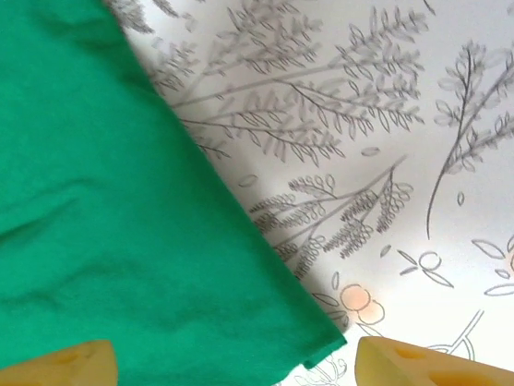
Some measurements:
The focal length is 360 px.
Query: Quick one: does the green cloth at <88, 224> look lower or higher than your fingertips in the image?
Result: Higher
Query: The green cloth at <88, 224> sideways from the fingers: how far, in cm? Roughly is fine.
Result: Left: 7 cm
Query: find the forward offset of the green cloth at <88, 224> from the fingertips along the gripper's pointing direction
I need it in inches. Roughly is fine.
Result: 3 in
